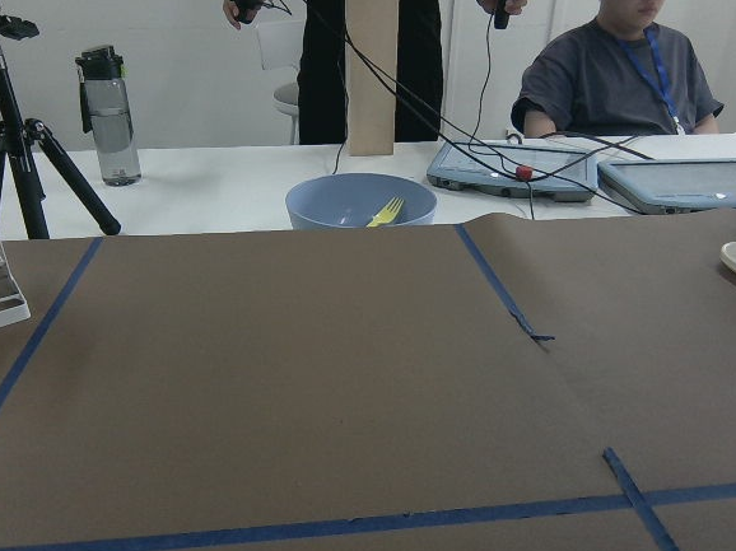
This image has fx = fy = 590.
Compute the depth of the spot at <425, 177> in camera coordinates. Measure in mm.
approximately 1128 millimetres
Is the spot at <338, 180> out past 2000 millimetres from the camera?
no
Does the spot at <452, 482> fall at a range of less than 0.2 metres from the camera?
no
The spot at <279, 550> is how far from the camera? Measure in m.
approximately 0.308 metres
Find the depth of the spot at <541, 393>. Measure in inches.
approximately 16.8 inches
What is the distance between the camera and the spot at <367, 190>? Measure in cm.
approximately 84.7 centimetres
